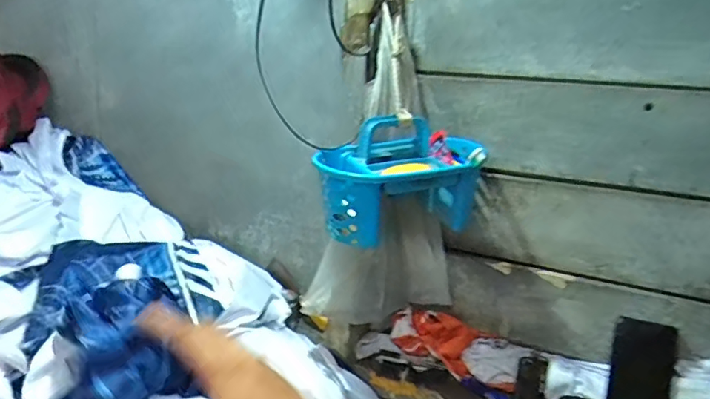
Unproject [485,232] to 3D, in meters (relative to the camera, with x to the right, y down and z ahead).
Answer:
(0.207, 0.052, 0.814)

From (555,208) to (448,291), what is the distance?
0.710 feet

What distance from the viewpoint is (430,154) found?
749 millimetres

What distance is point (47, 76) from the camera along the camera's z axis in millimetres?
1105

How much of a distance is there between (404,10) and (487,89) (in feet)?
0.57

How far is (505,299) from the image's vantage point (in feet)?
2.63

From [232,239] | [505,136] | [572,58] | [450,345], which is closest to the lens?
[572,58]

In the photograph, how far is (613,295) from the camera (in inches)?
28.58

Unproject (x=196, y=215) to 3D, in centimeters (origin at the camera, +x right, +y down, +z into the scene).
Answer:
(-32.3, 3.3, 104.8)

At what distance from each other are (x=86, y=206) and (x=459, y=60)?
2.366 ft

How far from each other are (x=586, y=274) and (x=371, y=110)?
1.311 feet

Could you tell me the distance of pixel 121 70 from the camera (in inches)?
40.58

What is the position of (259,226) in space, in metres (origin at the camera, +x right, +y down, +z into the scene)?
(-0.181, 0.051, 0.965)

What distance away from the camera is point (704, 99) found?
25.54 inches

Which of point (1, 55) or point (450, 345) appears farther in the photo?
point (1, 55)

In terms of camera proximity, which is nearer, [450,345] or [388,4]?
[388,4]

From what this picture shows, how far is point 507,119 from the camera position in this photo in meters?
0.74

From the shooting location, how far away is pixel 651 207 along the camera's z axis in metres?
0.69

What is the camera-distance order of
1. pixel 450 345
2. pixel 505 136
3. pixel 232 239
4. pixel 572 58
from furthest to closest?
pixel 232 239, pixel 450 345, pixel 505 136, pixel 572 58

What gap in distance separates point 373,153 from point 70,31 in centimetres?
72.9

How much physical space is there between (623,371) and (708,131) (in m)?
0.35

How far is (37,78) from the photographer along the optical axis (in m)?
1.10
